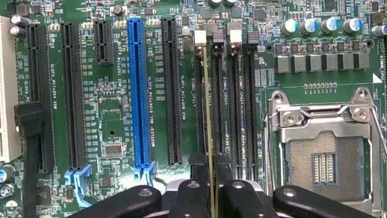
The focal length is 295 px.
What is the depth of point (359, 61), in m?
0.186
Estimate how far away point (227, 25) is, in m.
0.185
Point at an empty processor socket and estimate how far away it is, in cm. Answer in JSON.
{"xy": [326, 164], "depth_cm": 19.0}
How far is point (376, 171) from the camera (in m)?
0.191
